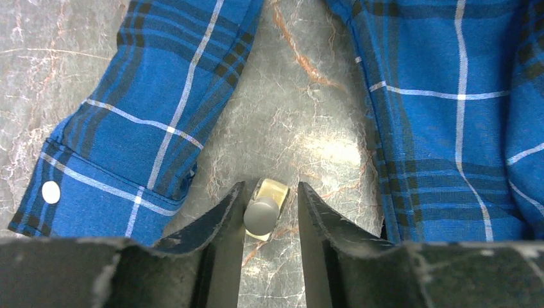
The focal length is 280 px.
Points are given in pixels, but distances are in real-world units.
Let me check the distance from pixel x=83, y=194 to pixel x=303, y=72.
Answer: 157 mm
camera distance: pixel x=278, y=283 less than pixel x=457, y=50?
Answer: No
Please tell me the depth of pixel x=393, y=92 as seen from the camera.
Answer: 166 mm
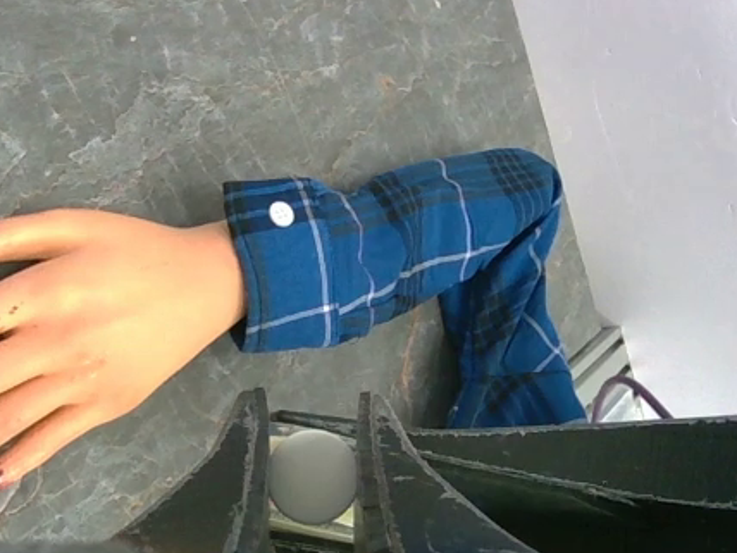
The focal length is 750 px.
Let me check the distance from pixel x=718, y=276 to pixel x=126, y=441.
Answer: 604 mm
camera distance: pixel x=310, y=157 less than pixel x=47, y=269?
Answer: No
Please tell me the depth of pixel x=126, y=441 as seen from the camera.
Answer: 323 mm
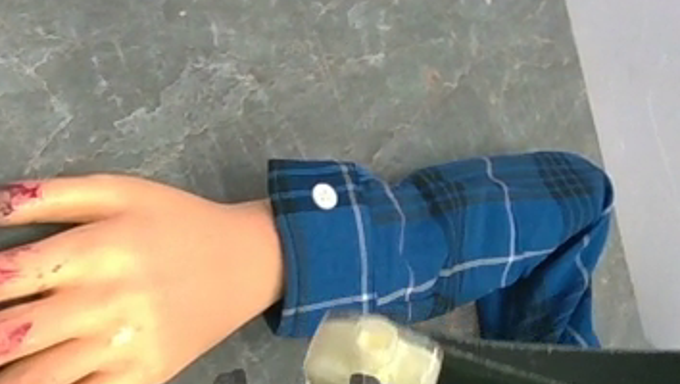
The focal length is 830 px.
Let me check the distance from pixel x=162, y=27 to pixel x=542, y=265.
Answer: 291 mm
camera distance: pixel x=252, y=68 less than pixel x=72, y=271?
Answer: No
Please tell me the depth of pixel x=229, y=273 as seen from the camera.
Answer: 342 mm
